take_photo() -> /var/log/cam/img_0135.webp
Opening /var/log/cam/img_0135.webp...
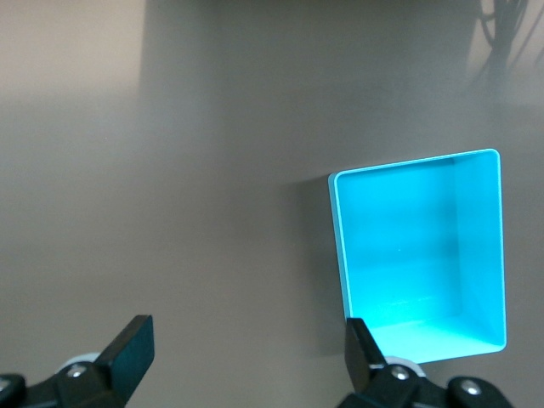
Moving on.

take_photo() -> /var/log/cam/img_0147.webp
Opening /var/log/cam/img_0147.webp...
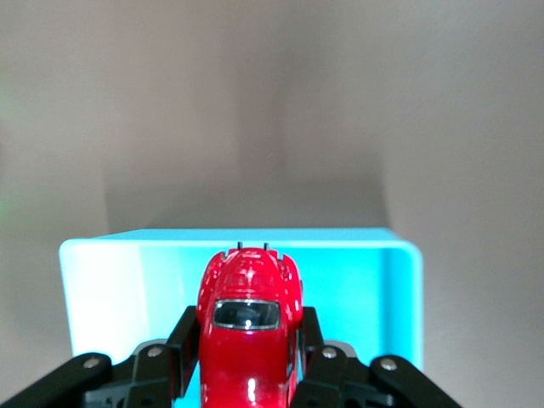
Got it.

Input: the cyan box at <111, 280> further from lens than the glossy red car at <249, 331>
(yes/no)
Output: Yes
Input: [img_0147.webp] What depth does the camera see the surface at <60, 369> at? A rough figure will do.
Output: 11 centimetres
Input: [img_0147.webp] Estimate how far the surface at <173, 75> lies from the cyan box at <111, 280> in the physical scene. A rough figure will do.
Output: 20 centimetres
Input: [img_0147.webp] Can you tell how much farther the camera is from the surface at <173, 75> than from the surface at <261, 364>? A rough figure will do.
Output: 20 centimetres
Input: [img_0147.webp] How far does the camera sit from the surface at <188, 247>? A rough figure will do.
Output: 33 centimetres
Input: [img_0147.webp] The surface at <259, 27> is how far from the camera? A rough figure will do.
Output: 30 centimetres
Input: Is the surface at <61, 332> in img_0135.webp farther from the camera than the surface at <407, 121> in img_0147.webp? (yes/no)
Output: Yes
